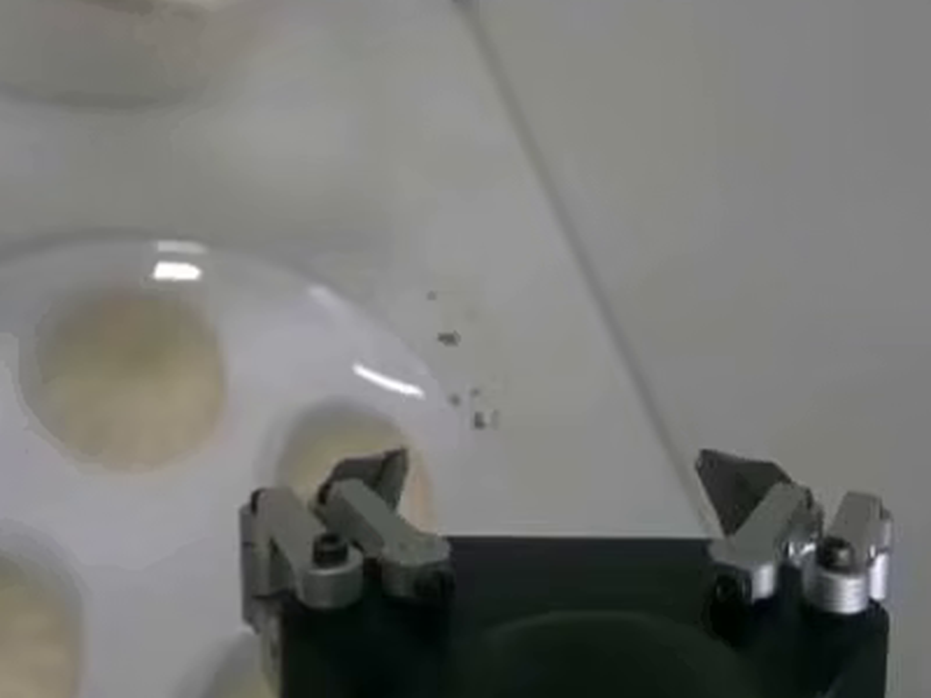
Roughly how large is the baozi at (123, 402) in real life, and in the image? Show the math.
Physical span ~ 8.4 cm
Endpoints: (123, 287), (123, 471)
Span in the image = 471 - 287 = 184 px
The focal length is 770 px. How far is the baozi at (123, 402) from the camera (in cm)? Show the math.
Distance from the camera = focal length * physical span / span in the image = 770 * 8.4 / 184 = 35.2 cm
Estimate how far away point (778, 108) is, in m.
0.469
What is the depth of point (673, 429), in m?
0.556
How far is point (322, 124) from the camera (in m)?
0.506
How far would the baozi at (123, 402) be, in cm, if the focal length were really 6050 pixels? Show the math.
Distance from the camera = focal length * physical span / span in the image = 6050 * 8.4 / 184 = 276.2 cm
